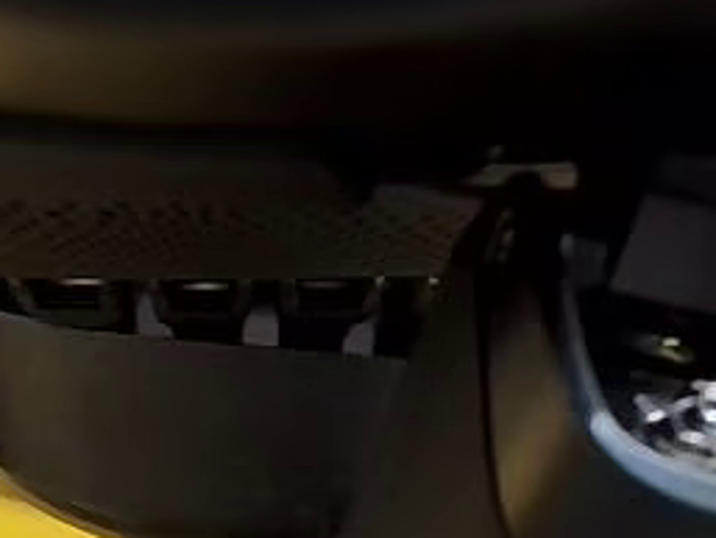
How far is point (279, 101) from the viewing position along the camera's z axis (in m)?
0.057

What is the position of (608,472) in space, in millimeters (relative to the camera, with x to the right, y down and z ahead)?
(16, 13, 56)

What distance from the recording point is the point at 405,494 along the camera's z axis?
0.069 metres

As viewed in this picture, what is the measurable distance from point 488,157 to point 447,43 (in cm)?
1.1

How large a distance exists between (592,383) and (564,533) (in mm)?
10

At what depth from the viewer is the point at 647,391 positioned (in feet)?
0.192

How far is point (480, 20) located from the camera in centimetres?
5.3

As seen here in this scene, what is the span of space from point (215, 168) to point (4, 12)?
1.7cm

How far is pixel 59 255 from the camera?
0.084 meters

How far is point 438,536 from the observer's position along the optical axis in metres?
0.065

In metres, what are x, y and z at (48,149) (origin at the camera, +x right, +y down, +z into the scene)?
(-0.022, -0.008, 0.060)

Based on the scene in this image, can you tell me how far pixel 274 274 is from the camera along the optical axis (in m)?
0.087

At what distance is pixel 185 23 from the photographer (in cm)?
5.2

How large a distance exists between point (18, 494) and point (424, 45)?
129 mm

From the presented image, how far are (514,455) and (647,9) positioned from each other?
2.8 centimetres

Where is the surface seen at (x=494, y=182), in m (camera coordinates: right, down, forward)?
(0.010, -0.006, 0.066)

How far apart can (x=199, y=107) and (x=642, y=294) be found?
33mm

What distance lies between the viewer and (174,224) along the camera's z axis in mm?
76
